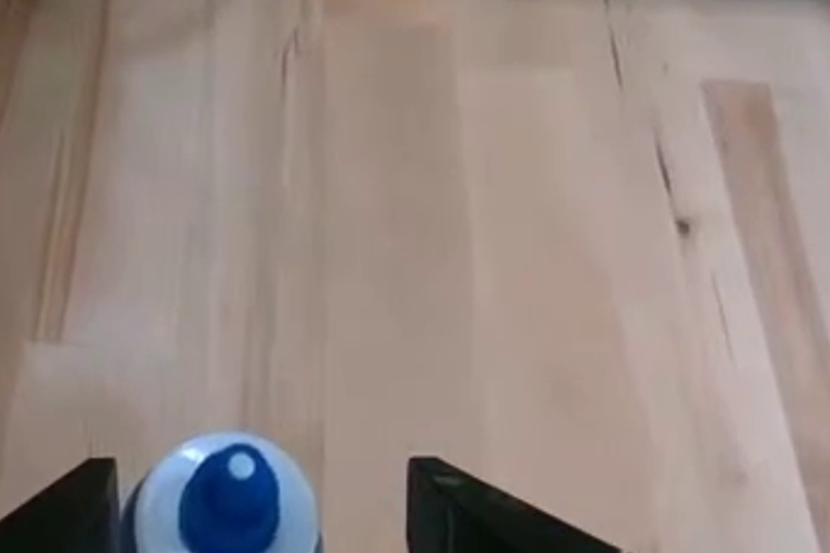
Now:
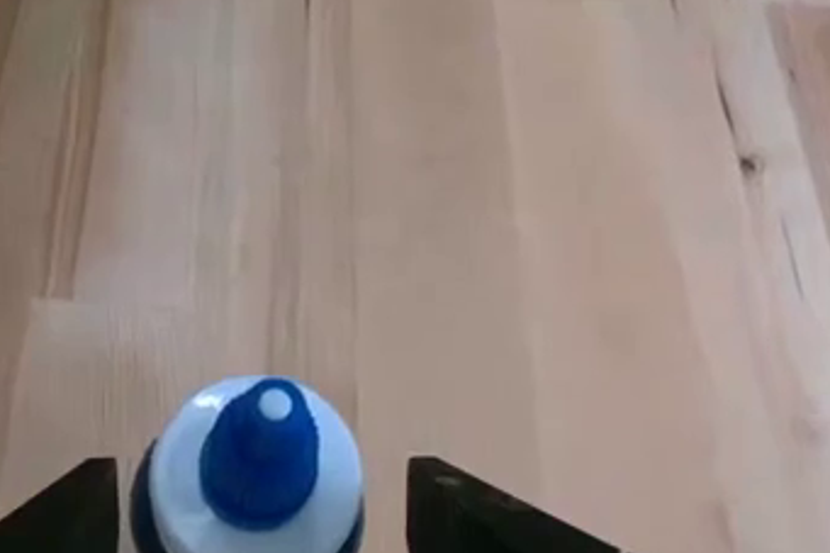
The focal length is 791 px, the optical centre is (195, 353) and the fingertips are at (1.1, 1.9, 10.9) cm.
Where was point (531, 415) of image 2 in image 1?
[484, 457]
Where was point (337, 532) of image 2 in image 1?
out of view
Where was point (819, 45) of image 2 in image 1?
[748, 117]
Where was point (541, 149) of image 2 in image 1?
[496, 211]
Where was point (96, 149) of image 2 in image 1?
[85, 203]
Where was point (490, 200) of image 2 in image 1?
[449, 259]
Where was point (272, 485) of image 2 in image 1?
[241, 530]
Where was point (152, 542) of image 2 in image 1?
out of view
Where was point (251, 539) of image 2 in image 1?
out of view
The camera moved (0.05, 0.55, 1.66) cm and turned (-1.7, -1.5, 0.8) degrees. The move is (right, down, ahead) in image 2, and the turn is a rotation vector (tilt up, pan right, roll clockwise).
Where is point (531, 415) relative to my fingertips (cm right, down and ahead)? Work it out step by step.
Match in image 1: (484, 457)
Lens distortion: small
With the camera's turn undone = (484, 457) rotated by (1.7, 1.5, -0.8) degrees = (508, 430)
Disparity in x = 508 − 531 = -23 px
Pixels from centre = 508 − 195 = 313 px
Depth = (focal length × move right − pixels from centre × move ahead) / disparity = (791 × 0.05 − 313 × 1.66) / (-23) = (39.55 − 519.58) / (-23) = -480.03 / (-23) = 20.9 cm
Right of the camera = (x − centre x) × depth / focal length = (531 − 195) × 20.9 / 791 = 8.9 cm
Down from the camera = (y − centre y) × depth / focal length = (415 − 353) × 20.9 / 791 = 1.6 cm
From the fingertips = (right, down, depth) − fingertips = (8.9, 1.6, 20.9) − (1.1, 1.9, 10.9) = (7.8, -0.3, 10.0) cm
If I closed now, would that point be between the fingertips? no
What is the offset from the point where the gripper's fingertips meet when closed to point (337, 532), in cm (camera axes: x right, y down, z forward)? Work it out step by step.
Match in image 1: out of view, so can't triangulate
Estimated depth ≈ 9.9 cm
Right of the camera = (x − centre x) × depth / focal length = (337 − 195) × 9.9 / 791 = 1.8 cm
Down from the camera = (y − centre y) × depth / focal length = (532 − 353) × 9.9 / 791 = 2.2 cm
From the fingertips = (right, down, depth) − fingertips = (1.8, 2.2, 9.9) − (1.1, 1.9, 10.9) = (0.7, 0.3, -1.0) cm
If I closed now, would that point be between the fingertips? yes
